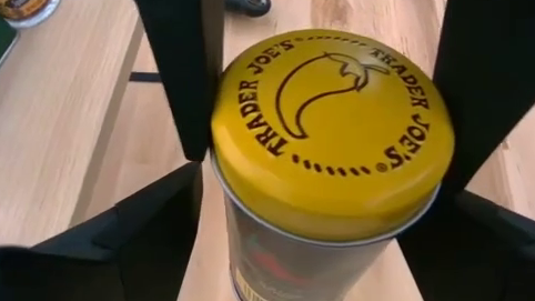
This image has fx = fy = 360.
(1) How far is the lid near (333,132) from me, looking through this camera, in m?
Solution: 0.063 m.
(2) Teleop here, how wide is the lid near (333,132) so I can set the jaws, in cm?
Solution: 4.3 cm.
